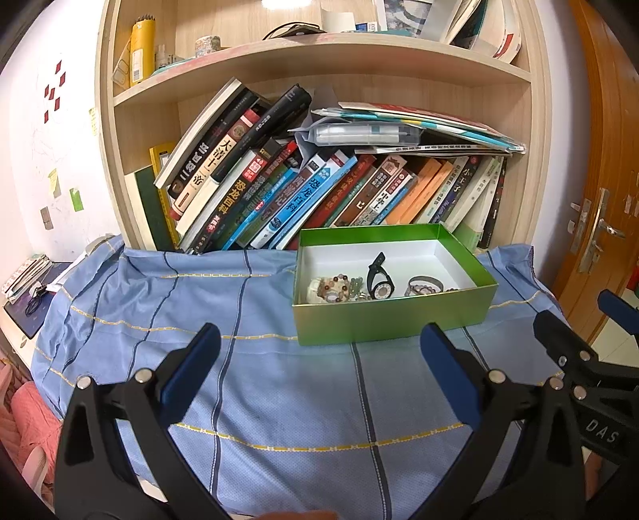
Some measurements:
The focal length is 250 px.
Please tell me the depth of pixel (187, 446) as seen from the camera. Don't use digits.
Answer:
seven inches
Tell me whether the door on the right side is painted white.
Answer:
No, the door on the right is an orange-brown wood colour.
please estimate depth for the wooden bookshelf at pixel (326, 61)
Don't use digits.
Answer:
fourteen inches
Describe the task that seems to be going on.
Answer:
The grippers seem to be about to handle or sort the watches and jewellery in a box.
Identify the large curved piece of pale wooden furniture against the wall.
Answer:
It is a bookshelf filled with books and papers.
What's the distance between the wooden bookshelf at pixel (326, 61) and the green box at pixel (393, 315)? Don't use digits.
Answer:
seventeen inches
